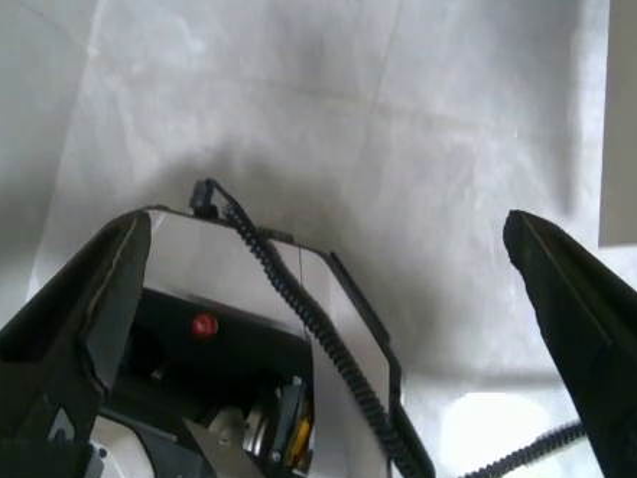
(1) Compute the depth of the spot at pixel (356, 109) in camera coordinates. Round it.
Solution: about 78 centimetres
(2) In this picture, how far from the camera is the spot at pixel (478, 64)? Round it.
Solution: about 75 centimetres
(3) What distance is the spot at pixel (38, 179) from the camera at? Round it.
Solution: about 86 centimetres
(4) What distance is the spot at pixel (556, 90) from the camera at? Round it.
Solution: about 72 centimetres
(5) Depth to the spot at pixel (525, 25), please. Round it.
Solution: about 73 centimetres
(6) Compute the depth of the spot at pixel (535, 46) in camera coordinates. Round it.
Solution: about 73 centimetres
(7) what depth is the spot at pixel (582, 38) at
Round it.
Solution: about 72 centimetres
